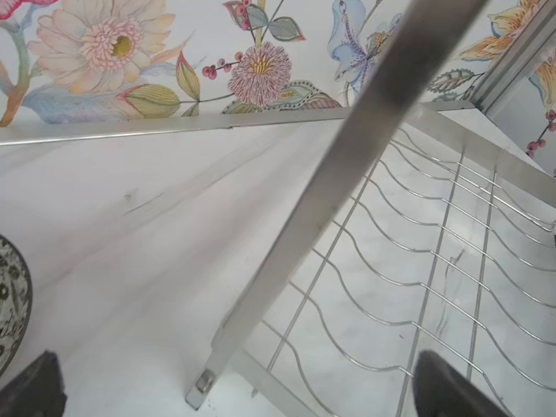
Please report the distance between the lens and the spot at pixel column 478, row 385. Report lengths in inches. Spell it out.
Thirteen inches

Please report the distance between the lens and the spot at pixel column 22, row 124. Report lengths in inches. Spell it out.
Fourteen inches

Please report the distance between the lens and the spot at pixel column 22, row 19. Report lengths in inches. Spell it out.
Eleven inches

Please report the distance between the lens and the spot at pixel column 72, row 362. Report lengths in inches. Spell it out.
Nine inches

